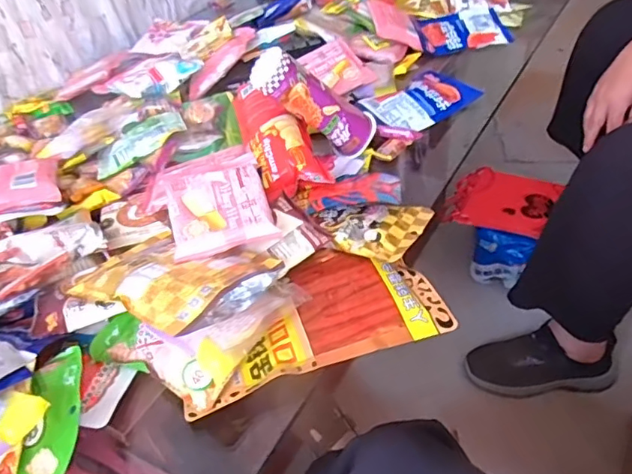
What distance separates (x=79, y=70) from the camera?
1025mm

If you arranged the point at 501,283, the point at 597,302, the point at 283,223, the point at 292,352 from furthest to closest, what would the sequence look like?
the point at 501,283 > the point at 597,302 > the point at 283,223 > the point at 292,352

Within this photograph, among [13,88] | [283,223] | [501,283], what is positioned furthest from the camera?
[501,283]

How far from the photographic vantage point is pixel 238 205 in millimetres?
548

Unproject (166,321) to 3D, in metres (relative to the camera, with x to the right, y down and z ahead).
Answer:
(-0.126, 0.071, 0.443)

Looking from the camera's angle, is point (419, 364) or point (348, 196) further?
point (419, 364)

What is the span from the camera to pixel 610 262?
743 millimetres

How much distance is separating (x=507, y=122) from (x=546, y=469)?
3.028 ft

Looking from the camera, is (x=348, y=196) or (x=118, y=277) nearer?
(x=118, y=277)

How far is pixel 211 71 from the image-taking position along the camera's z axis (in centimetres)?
79.5

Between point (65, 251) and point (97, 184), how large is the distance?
12.7 cm

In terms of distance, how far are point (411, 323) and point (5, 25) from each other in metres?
0.846

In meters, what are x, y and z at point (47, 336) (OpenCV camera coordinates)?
(-0.251, 0.093, 0.492)

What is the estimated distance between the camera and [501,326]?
3.199 feet

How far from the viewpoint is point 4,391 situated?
0.422 m

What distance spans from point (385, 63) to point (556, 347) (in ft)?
1.857

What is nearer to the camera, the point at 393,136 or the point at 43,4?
the point at 393,136

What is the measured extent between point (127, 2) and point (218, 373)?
0.892 metres

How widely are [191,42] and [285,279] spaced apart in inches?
22.41

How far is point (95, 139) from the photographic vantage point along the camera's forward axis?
0.712 meters

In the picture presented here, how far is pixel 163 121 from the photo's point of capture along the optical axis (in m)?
0.705

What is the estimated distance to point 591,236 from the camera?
29.16 inches

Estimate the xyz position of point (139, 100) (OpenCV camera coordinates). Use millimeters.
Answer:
(-251, -194, 764)
